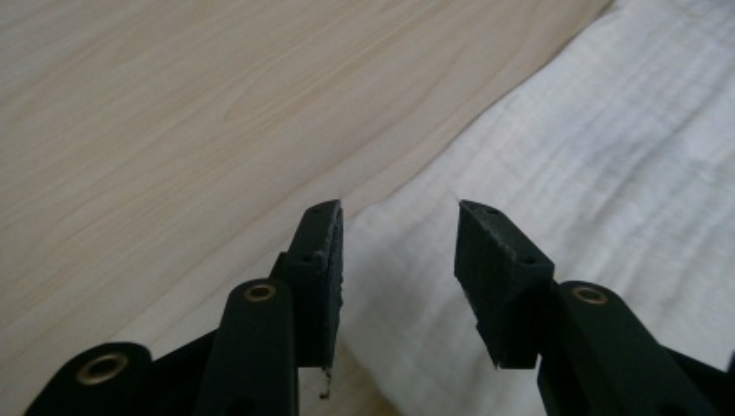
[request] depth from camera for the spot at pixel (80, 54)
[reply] 0.187 meters
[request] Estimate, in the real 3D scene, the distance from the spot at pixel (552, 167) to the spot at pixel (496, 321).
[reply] 0.101 meters
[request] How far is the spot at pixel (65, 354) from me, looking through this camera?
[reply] 0.130 meters
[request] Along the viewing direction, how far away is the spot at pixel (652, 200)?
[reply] 0.150 meters
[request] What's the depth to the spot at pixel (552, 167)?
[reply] 0.157 meters
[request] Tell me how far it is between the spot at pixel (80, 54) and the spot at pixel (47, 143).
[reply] 0.053 meters
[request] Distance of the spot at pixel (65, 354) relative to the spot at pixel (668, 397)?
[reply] 0.168 meters
